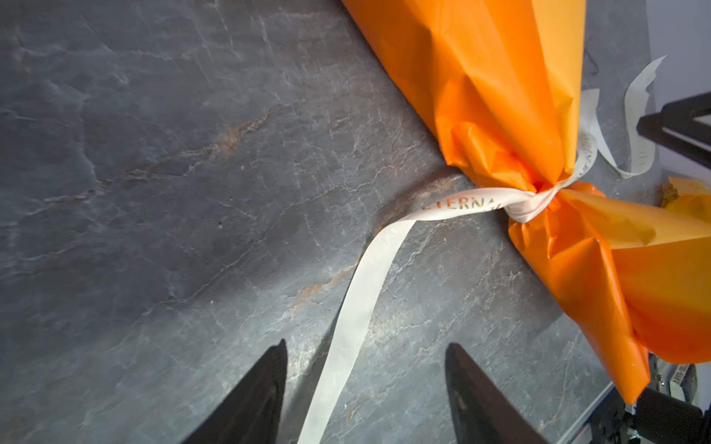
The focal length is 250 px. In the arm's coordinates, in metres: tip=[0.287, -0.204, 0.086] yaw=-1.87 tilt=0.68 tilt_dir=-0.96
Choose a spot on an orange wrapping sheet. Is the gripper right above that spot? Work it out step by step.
Orange wrapping sheet: pixel (482, 62)
Spot straight below the gripper: (304, 308)
Error right in the picture: about 0.083 m
Error up in the picture: about 0.138 m
Picture right, in the arm's axes = (cos(yaw), sin(yaw)) = (cos(-1.87), sin(-1.87)) = (-0.295, -0.956)
Picture up, in the arm's axes = (-sin(yaw), cos(yaw)) = (0.956, -0.295)
Move = error right * picture right + error up * picture up = 0.083 * (-0.295, -0.956) + 0.138 * (0.956, -0.295) = (0.107, -0.120) m
Goal = tip + move = (0.287, -0.204) + (0.107, -0.120) = (0.394, -0.324) m
Distance to move = sqrt(0.107^2 + (-0.120)^2) = 0.161 m
Lined up (within 0.02 m)? 0.161 >= 0.02, so no
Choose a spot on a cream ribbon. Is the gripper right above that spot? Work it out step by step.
Cream ribbon: pixel (522, 204)
Spot straight below the gripper: (304, 308)
Error right in the picture: about 0.161 m
Error up in the picture: about 0.066 m
Picture right, in the arm's axes = (cos(yaw), sin(yaw)) = (cos(-1.87), sin(-1.87)) = (-0.295, -0.956)
Picture up, in the arm's axes = (-sin(yaw), cos(yaw)) = (0.956, -0.295)
Move = error right * picture right + error up * picture up = 0.161 * (-0.295, -0.956) + 0.066 * (0.956, -0.295) = (0.016, -0.173) m
Goal = tip + move = (0.287, -0.204) + (0.016, -0.173) = (0.303, -0.377) m
Distance to move = sqrt(0.016^2 + (-0.173)^2) = 0.174 m
Lined up (within 0.02 m)? 0.174 >= 0.02, so no
